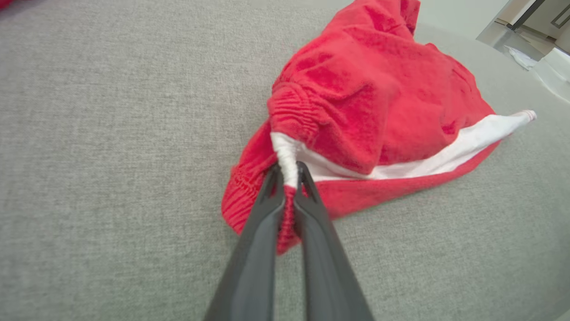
From where the camera is, is the spot at (181,47) the more distant one compared to the spot at (155,294)?

yes

how far away is the spot at (31,258) from the camera in this shot
A rough figure will do. Answer in a sentence.

The spot at (31,258) sits about 0.09 m away.

If you stretched a string from the spot at (132,73) straight to the spot at (155,294), how long would it be? A rough figure will do. Answer in a sentence.

That's roughly 0.13 m.

depth check: the spot at (36,231) beyond the spot at (345,229)?

no

The spot at (31,258) to the spot at (181,47), how far? A rough figure will do. Answer in a sentence.

I'd say 0.15 m.

